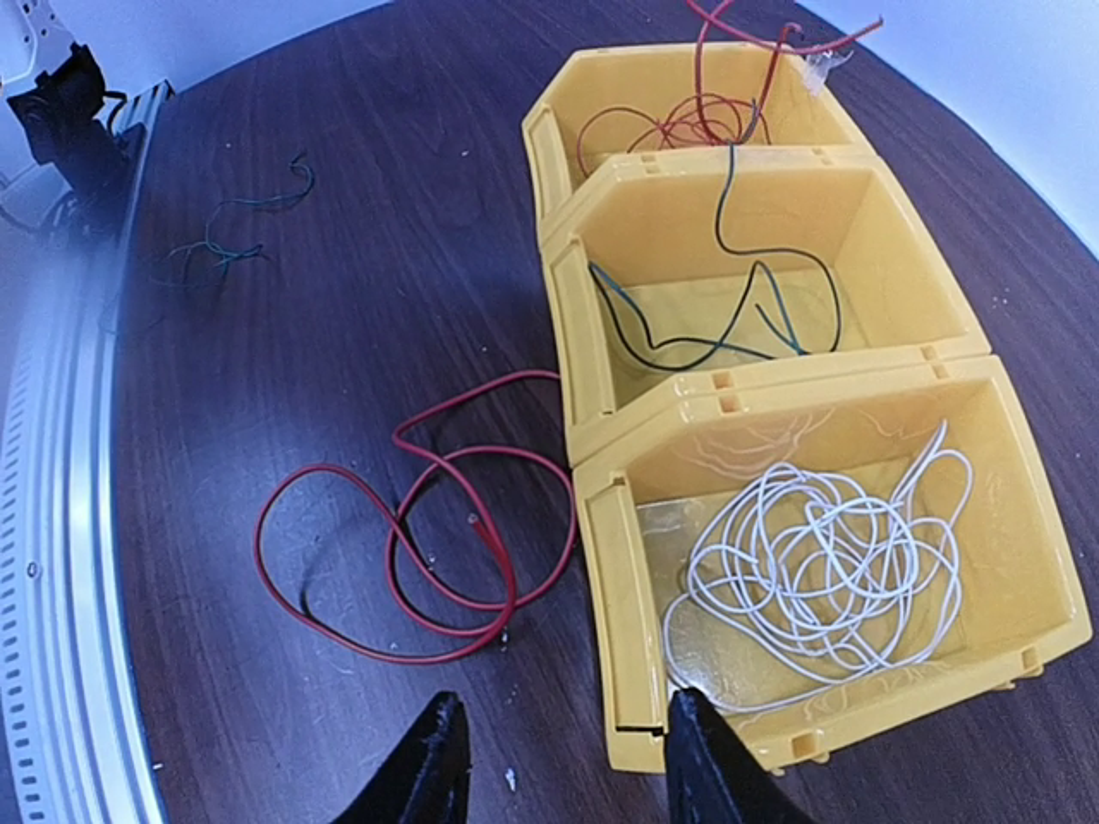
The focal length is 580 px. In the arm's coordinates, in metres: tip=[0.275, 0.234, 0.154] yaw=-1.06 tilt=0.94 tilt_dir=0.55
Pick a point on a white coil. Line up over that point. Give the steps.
White coil: at (871, 553)
Spot straight below the gripper: (587, 716)
Error right in the image ≈ 0.124 m
Error up in the image ≈ 0.055 m
Image right, in the arm's axes = (cos(yaw), sin(yaw)) = (cos(-1.06), sin(-1.06)) = (0.489, -0.872)
Image up, in the arm's axes = (-sin(yaw), cos(yaw)) = (0.872, 0.489)
Move = error right · image right + error up · image up = 0.124 · (0.489, -0.872) + 0.055 · (0.872, 0.489) = (0.109, -0.081) m
New position = tip + move = (0.275, 0.234) + (0.109, -0.081) = (0.384, 0.153) m
Distance to move = √(0.109² + (-0.081)²) = 0.136 m
Lined up before moving (within 0.02 m)? 0.136 ≥ 0.02, so no
